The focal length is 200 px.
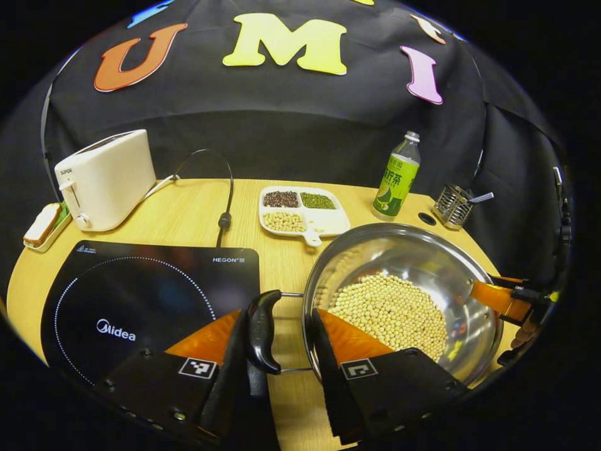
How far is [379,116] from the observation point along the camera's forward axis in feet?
1.489

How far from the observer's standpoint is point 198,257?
0.198 metres

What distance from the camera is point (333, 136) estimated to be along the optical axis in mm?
482

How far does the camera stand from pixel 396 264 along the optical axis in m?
0.242

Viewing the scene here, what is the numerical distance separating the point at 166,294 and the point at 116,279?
69mm

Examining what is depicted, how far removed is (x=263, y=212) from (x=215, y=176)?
0.273 m

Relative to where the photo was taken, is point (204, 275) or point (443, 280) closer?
point (204, 275)

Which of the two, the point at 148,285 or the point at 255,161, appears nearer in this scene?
the point at 148,285

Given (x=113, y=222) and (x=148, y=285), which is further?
(x=113, y=222)

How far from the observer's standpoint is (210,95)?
36.1cm

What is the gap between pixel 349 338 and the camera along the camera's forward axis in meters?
0.098

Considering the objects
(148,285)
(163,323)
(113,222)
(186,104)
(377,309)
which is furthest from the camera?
(186,104)

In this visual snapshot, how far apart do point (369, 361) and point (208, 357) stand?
7.8cm

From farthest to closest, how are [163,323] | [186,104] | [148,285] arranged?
[186,104], [148,285], [163,323]

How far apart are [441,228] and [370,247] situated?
290 mm

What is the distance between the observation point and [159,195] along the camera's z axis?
0.350 m

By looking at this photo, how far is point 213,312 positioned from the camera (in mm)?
148

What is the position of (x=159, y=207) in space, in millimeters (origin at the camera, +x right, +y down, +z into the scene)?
(-267, -42, 314)

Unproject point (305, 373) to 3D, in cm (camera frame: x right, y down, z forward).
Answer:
(0.9, 15.1, 13.5)

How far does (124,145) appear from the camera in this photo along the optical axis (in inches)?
8.79

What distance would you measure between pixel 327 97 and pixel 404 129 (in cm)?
25.1

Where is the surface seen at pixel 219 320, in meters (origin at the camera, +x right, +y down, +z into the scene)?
(-0.055, 0.076, 0.117)

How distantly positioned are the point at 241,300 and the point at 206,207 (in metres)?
0.232
